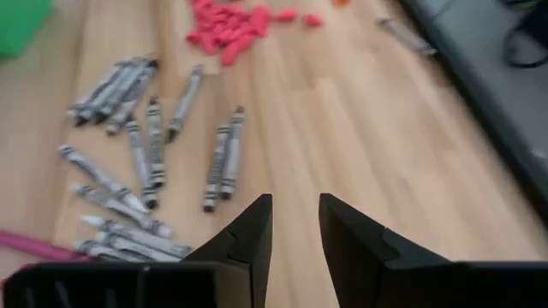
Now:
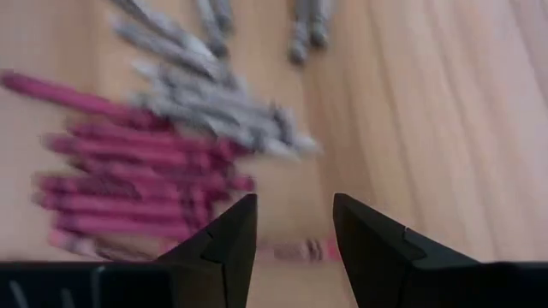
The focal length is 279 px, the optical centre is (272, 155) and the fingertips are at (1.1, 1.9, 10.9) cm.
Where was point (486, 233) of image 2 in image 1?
out of view
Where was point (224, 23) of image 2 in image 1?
[158, 185]
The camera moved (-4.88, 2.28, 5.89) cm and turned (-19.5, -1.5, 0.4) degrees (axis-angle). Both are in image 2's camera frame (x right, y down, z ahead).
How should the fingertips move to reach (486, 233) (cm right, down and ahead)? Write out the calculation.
Match in image 1: out of view, so can't triangulate
Depth ≈ 14.9 cm
Right of the camera ≈ 11.6 cm
Down from the camera ≈ 4.3 cm
From the fingertips = (right, down, depth) - fingertips = (11.6, 4.3, 14.9) - (1.1, 1.9, 10.9) = (10.5, 2.4, 4.0) cm
Between the fingers? no
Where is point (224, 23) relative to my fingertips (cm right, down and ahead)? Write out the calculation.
Match in image 1: (158, 185)
Lens distortion: small
Corrected for the turn = (158, 185) rotated by (19.5, 1.5, -0.4) degrees = (164, 90)
Disparity in y = 90 - 23 = 67 px
Pixels from centre = 90 - 155 = -65 px
Depth = (focal length · move down - pixels from centre · move ahead) / disparity = (279 · 2.28 - (-65) · 5.89) / 67 = (636.12 - (-382.85)) / 67 = 1018.97 / 67 = 15.2 cm
Right of the camera = (x - centre x) · depth / focal length = (224 - 272) · 15.2 / 279 = -2.6 cm
Down from the camera = (y - centre y) · depth / focal length = (23 - 155) · 15.2 / 279 = -7.2 cm
From the fingertips = (right, down, depth) - fingertips = (-2.6, -7.2, 15.2) - (1.1, 1.9, 10.9) = (-3.7, -9.1, 4.3) cm
Between the fingers? no
